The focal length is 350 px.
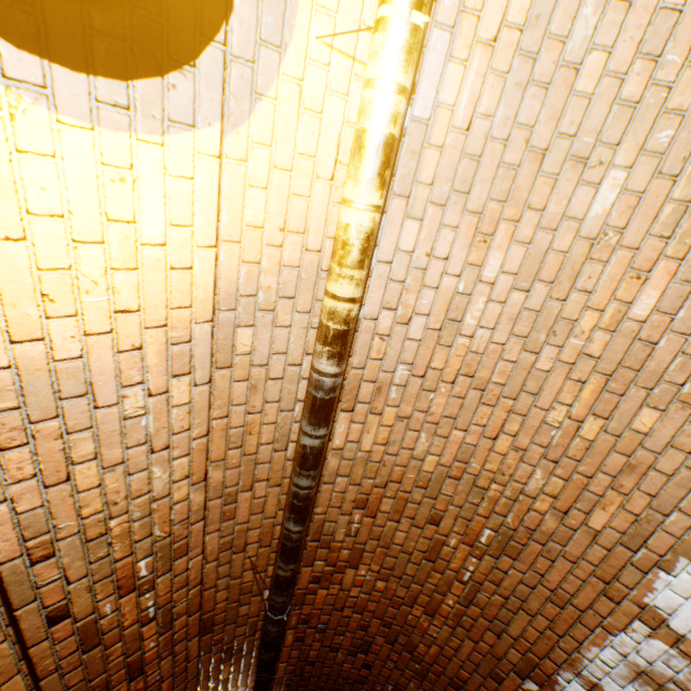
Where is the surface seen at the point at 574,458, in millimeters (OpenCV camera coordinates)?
(1363, 670, 2053)

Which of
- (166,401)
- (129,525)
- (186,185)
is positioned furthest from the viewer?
(129,525)

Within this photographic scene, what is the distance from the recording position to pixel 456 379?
207 cm

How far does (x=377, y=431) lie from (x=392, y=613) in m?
2.01

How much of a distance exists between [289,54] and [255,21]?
141mm

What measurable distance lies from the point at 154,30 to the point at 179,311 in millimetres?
849

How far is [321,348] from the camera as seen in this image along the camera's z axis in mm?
1404

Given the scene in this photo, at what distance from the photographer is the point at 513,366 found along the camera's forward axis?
1982 millimetres

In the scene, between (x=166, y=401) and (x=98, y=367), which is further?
(x=166, y=401)

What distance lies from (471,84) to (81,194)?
152 cm

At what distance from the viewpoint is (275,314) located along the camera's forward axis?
172 centimetres

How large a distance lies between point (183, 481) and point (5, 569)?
2.22ft

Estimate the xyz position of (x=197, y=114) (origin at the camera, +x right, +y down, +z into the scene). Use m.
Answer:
(-0.48, -0.74, 1.11)

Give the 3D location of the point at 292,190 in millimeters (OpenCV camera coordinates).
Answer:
(-228, -662, 1477)

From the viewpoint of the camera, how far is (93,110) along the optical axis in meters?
0.95

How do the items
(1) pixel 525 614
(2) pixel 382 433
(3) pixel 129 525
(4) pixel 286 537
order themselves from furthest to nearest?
(1) pixel 525 614 > (2) pixel 382 433 > (4) pixel 286 537 > (3) pixel 129 525

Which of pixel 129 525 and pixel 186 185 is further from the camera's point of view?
pixel 129 525

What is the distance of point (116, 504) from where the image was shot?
1.56m

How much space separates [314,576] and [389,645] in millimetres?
1187

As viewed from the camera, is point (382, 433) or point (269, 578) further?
point (269, 578)

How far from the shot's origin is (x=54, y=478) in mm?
1326

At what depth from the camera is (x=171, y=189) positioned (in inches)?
45.4

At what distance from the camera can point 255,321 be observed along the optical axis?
1.69 meters
